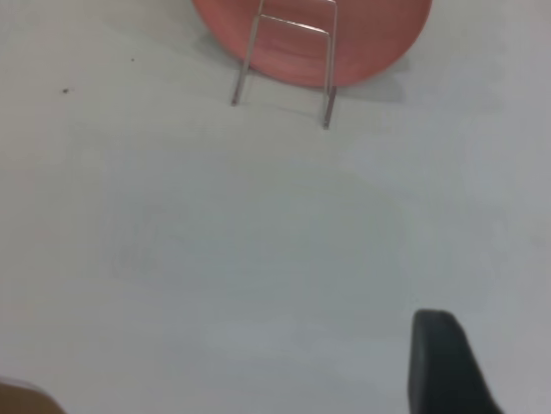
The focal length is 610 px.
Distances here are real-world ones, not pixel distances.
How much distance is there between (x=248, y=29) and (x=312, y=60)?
64mm

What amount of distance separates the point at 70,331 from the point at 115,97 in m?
0.211

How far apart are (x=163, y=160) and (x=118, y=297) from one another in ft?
0.406

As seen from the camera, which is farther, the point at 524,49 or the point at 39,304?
the point at 524,49

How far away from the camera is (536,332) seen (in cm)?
46.1

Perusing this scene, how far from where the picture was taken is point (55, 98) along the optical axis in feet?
1.736

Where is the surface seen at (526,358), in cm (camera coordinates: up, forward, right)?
(-11.2, 44.9, 18.5)

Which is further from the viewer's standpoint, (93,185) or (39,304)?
(93,185)

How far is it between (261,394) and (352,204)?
0.172 m

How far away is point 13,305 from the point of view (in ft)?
1.426

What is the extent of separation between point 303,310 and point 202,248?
0.301ft

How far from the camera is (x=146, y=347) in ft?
1.404

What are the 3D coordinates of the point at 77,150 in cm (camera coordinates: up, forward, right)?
(4.6, 50.4, -16.3)

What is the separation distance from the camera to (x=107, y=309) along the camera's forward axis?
1.440 ft

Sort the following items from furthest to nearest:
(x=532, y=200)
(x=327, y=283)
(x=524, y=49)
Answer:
(x=524, y=49), (x=532, y=200), (x=327, y=283)

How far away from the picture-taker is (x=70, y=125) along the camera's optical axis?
0.517m

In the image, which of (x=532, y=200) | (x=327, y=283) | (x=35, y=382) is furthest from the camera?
(x=532, y=200)

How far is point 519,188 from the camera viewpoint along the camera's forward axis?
52.7 centimetres

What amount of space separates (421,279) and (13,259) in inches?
12.10

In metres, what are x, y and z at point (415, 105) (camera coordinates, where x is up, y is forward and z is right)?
(0.094, 0.564, 0.130)

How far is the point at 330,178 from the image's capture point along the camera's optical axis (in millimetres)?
514

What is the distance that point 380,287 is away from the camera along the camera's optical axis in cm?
46.7
